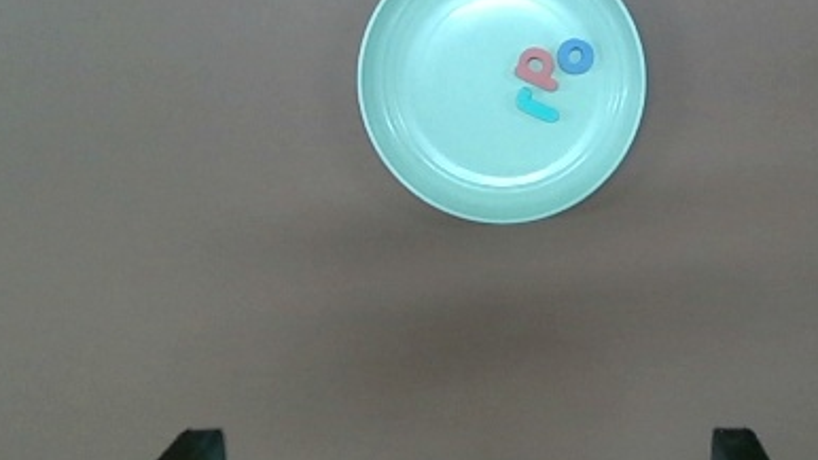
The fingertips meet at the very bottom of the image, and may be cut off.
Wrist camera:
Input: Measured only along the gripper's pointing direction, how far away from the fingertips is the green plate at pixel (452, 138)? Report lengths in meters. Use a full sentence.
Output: Looking down the gripper's axis, the fingertips are behind the green plate at pixel (452, 138) by 0.427 meters.
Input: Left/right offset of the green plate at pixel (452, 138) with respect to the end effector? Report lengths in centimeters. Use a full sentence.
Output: The side-to-side move that centers the gripper on the green plate at pixel (452, 138) is 4.1 centimeters to the left.
